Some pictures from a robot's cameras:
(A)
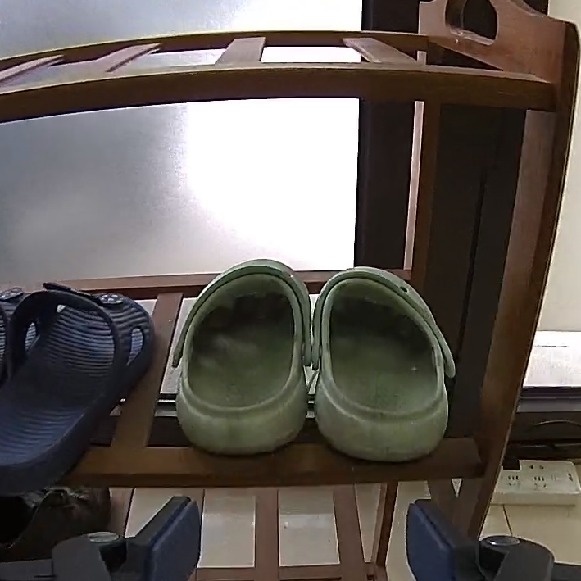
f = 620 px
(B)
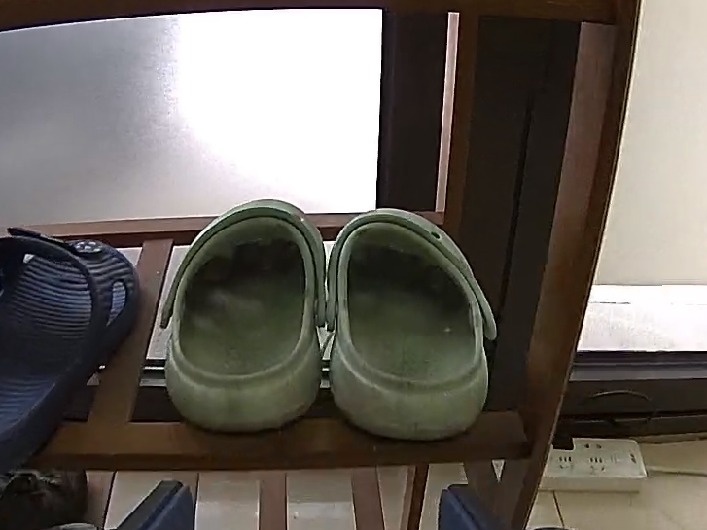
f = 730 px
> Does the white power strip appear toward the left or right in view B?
Right.
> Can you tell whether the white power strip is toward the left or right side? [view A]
Right.
